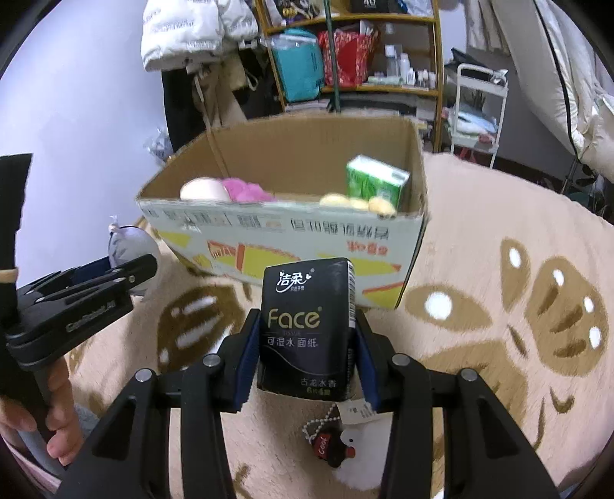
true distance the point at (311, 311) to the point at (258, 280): 13 cm
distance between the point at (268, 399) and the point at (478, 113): 109 cm
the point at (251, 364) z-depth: 9 cm
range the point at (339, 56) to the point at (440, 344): 96 cm
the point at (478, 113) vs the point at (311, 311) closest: the point at (311, 311)
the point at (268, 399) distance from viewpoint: 16 cm
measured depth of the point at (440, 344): 16 cm
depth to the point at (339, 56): 66 cm
